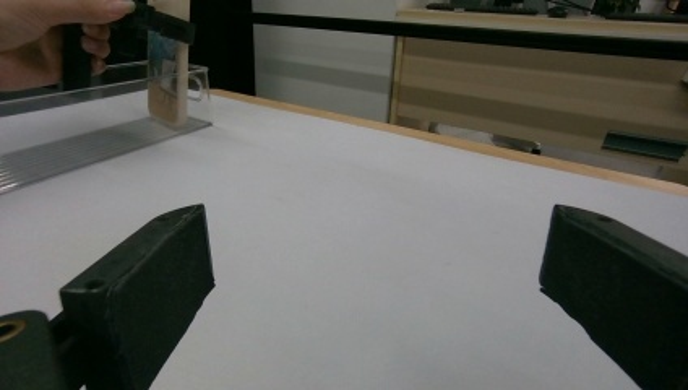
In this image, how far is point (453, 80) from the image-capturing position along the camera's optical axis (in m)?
1.408

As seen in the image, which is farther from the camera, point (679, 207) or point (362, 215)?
point (679, 207)

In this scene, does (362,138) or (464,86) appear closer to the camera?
(362,138)

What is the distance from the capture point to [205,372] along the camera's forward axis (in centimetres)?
16.7

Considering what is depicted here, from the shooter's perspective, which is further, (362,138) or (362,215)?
(362,138)

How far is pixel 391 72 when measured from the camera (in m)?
1.500

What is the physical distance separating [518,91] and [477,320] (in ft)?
4.362

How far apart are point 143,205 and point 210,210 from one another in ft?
0.188

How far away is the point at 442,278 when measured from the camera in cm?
22.9

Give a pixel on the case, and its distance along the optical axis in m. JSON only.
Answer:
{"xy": [169, 80], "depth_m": 0.412}

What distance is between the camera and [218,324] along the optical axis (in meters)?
0.192

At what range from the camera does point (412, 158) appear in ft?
1.317

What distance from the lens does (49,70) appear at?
36.0cm

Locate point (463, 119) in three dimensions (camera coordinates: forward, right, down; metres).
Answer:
(1.462, 0.498, -0.311)

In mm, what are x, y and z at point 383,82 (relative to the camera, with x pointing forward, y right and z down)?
(1519, 175, -484)

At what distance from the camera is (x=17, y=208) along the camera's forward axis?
28.5 centimetres

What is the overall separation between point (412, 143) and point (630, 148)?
1.194 m

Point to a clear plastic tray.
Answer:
(90, 138)

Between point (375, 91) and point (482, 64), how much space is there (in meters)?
0.446
